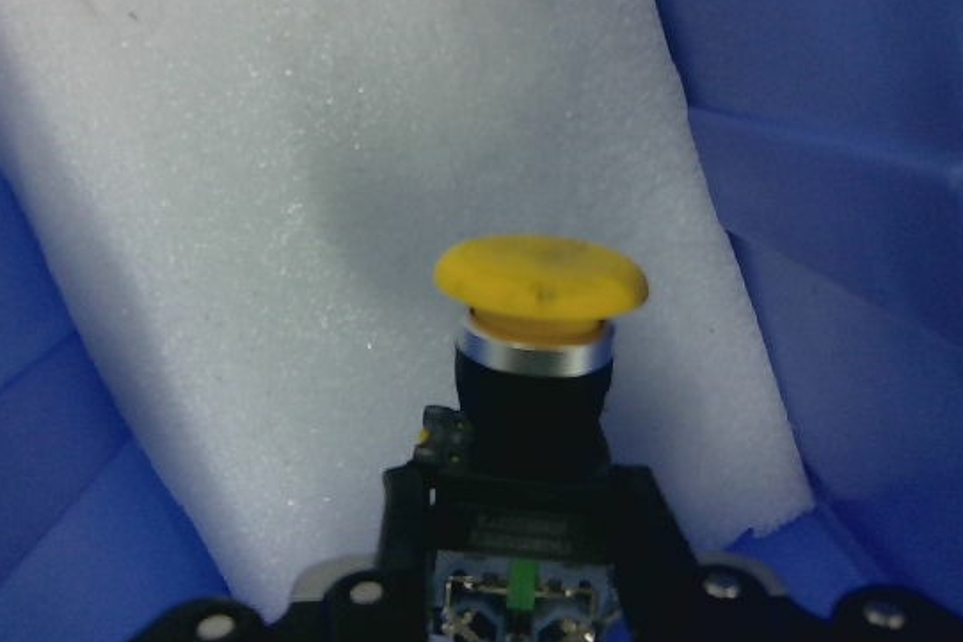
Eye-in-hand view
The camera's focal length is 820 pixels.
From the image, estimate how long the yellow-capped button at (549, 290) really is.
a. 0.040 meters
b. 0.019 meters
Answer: a. 0.040 meters
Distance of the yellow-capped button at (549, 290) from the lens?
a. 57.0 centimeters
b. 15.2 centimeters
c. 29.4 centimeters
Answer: b. 15.2 centimeters
